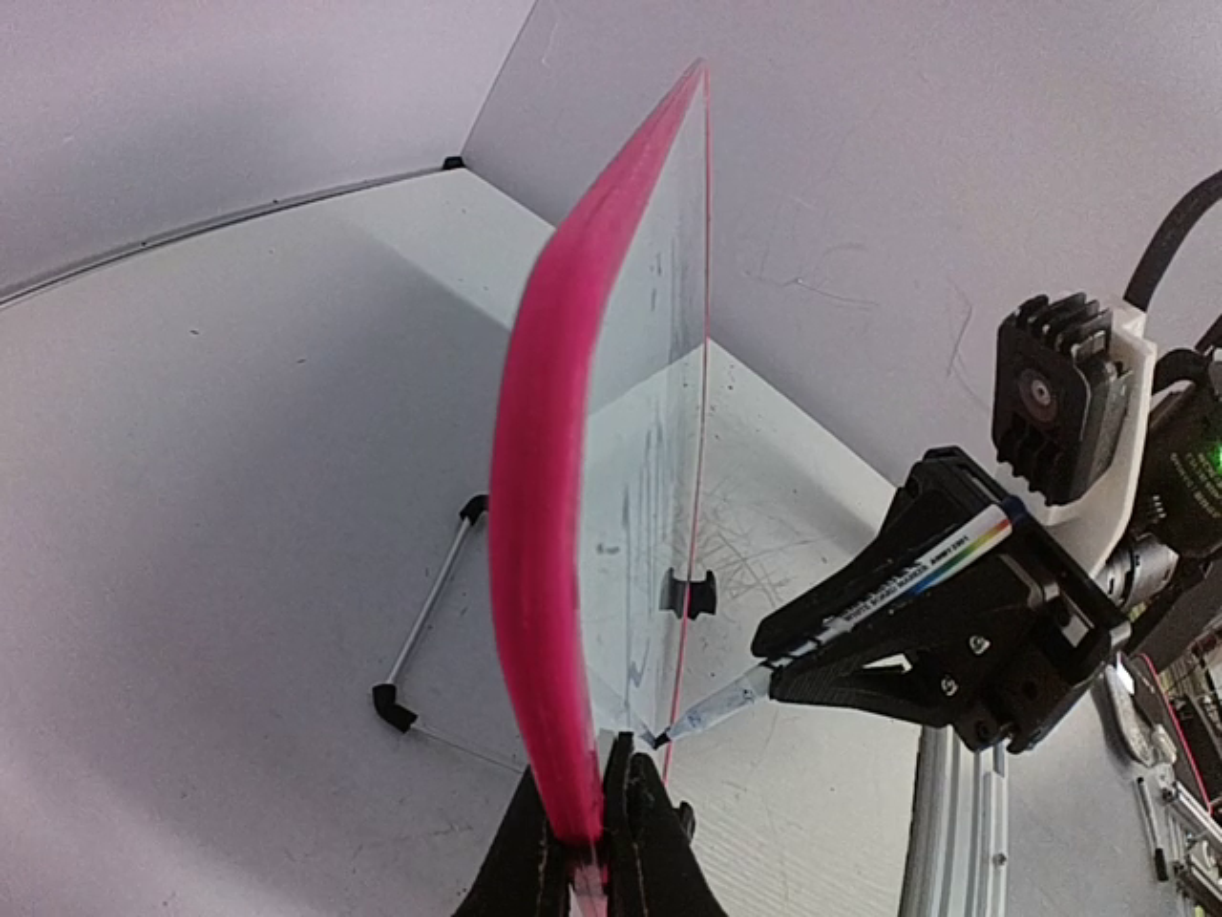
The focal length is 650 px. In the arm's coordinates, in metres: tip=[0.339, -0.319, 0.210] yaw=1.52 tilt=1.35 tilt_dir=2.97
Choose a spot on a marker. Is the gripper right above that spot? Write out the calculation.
Marker: pixel (990, 526)
Spot straight below the gripper: (375, 914)
Gap right in the image ≈ 0.118 m
Gap up in the image ≈ 0.076 m
Image right, in the arm's axes = (cos(yaw), sin(yaw)) = (cos(1.52), sin(1.52)) = (0.051, 0.999)
Image up, in the arm's axes = (-sin(yaw), cos(yaw)) = (-0.999, 0.051)
Move = gap right × image right + gap up × image up = 0.118 × (0.051, 0.999) + 0.076 × (-0.999, 0.051) = (-0.070, 0.122) m
New position = tip + move = (0.339, -0.319) + (-0.070, 0.122) = (0.269, -0.197) m
Length of the move = √((-0.070)² + 0.122²) = 0.141 m
Lined up (within 0.02 m)? 0.141 ≥ 0.02, so no
